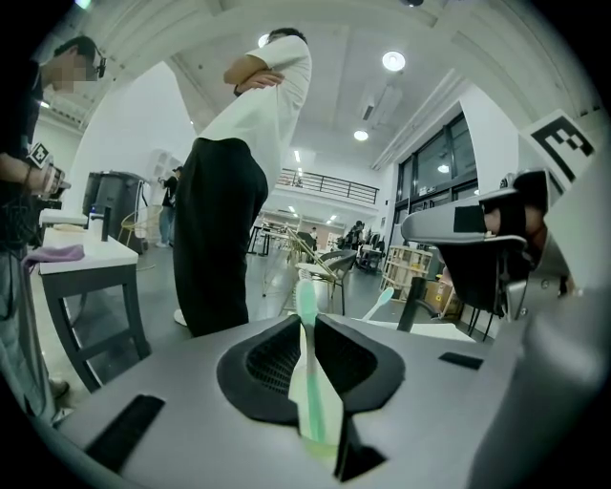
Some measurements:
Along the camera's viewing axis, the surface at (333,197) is 586.7 centimetres out.
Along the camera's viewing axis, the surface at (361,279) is 339.2 centimetres out.
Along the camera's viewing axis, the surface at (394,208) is 489.7 centimetres out.
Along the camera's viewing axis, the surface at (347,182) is 600.3 centimetres out.
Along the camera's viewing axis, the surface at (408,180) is 433.1 centimetres out.
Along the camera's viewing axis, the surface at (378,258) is 450.7 centimetres out.
